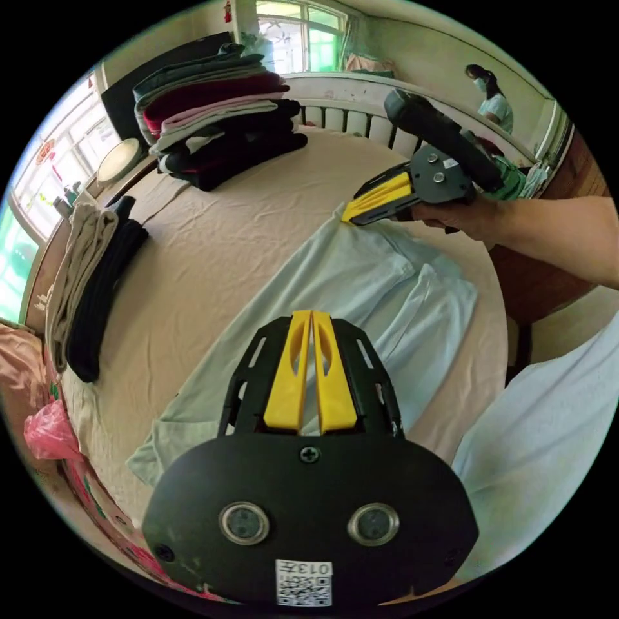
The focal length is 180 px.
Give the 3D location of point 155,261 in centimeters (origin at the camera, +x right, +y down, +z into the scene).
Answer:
(-30.2, -10.3, 26.2)

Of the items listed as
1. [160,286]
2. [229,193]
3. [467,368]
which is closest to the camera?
[467,368]

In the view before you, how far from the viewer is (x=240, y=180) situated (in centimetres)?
32.7

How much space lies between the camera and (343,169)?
0.33 metres

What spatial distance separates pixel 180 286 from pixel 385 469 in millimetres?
320

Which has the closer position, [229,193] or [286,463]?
[286,463]

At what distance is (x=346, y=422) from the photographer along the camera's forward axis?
0.06 meters

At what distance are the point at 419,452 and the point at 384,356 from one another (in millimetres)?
153

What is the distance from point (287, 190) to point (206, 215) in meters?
0.17

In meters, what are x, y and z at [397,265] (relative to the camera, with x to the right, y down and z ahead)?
(0.120, -0.068, 0.232)

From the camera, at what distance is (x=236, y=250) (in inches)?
10.23

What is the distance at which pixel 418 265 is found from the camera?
0.23m

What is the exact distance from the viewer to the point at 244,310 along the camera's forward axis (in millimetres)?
217

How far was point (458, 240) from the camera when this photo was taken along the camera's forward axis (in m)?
0.26

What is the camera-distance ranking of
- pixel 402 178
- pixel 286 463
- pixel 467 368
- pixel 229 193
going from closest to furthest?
1. pixel 286 463
2. pixel 402 178
3. pixel 467 368
4. pixel 229 193

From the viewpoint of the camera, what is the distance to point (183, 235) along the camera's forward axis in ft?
0.91

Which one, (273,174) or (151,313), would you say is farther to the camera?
(273,174)

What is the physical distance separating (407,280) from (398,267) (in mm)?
23

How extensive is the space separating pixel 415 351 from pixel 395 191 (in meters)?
0.19

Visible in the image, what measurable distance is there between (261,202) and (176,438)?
406mm

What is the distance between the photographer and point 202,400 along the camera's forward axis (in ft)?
0.61

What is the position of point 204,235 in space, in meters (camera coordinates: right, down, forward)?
(-0.193, -0.143, 0.274)
